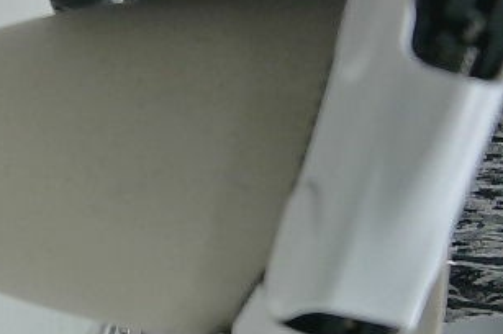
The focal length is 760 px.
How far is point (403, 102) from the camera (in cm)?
8.0
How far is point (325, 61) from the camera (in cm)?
10.7
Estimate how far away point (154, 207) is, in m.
0.117
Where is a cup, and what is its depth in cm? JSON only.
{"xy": [113, 162], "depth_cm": 12.1}
